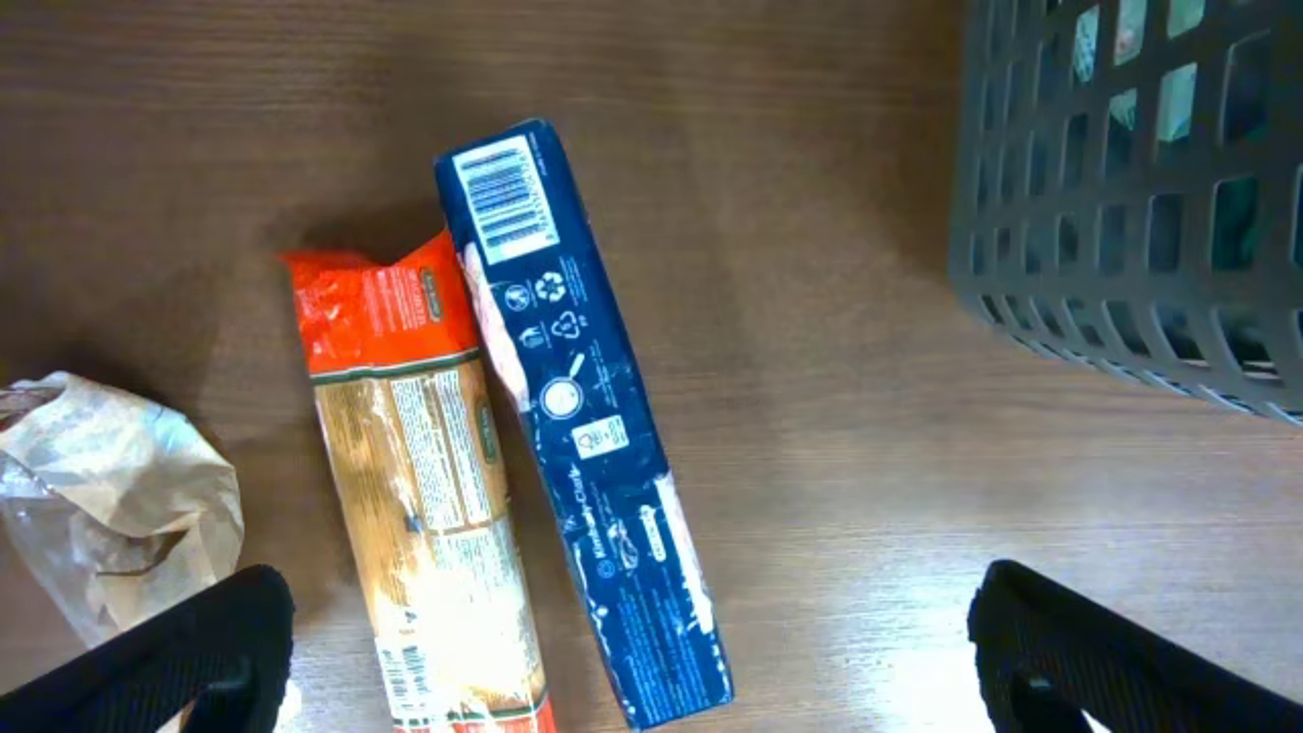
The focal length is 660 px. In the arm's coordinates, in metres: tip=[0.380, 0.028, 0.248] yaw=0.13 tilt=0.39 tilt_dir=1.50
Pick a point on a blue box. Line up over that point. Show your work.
Blue box: pixel (510, 192)
Where the gripper would land: (615, 413)
Gap right in the picture ≈ -0.043 m
Gap up in the picture ≈ 0.090 m
Picture right, in the arm's axes = (cos(yaw), sin(yaw)) = (cos(0.13), sin(0.13)) = (0.992, 0.130)
Picture up, in the arm's axes = (-sin(yaw), cos(yaw)) = (-0.130, 0.992)
Move = gap right × picture right + gap up × picture up = -0.043 × (0.992, 0.130) + 0.090 × (-0.130, 0.992) = (-0.054, 0.084) m
Goal = tip + move = (0.380, 0.028) + (-0.054, 0.084) = (0.326, 0.112) m
Length of the move = √((-0.054)² + 0.084²) = 0.100 m
Lined up before moving (within 0.02 m)? 0.100 ≥ 0.02, so no
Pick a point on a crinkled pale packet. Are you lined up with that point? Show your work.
Crinkled pale packet: pixel (119, 491)
Where the gripper would land: (615, 413)
Gap right in the picture ≈ -0.232 m
Gap up in the picture ≈ -0.043 m
Picture right, in the arm's axes = (cos(yaw), sin(yaw)) = (cos(0.13), sin(0.13)) = (0.992, 0.130)
Picture up, in the arm's axes = (-sin(yaw), cos(yaw)) = (-0.130, 0.992)
Move = gap right × picture right + gap up × picture up = -0.232 × (0.992, 0.130) + (-0.043) × (-0.130, 0.992) = (-0.225, -0.073) m
Goal = tip + move = (0.380, 0.028) + (-0.225, -0.073) = (0.155, -0.045) m
Length of the move = √((-0.225)² + (-0.073)²) = 0.237 m
Lined up (within 0.02 m)? 0.237 ≥ 0.02, so no
